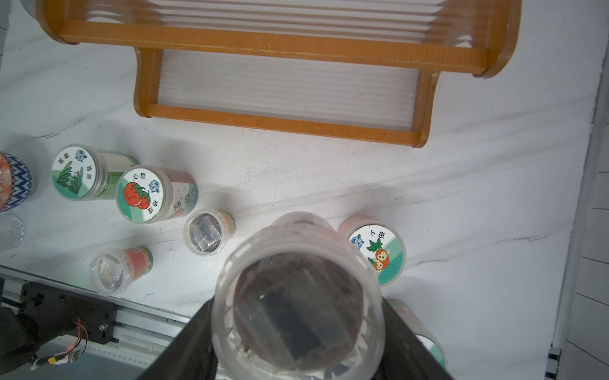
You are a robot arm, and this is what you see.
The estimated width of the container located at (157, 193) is 8 centimeters.
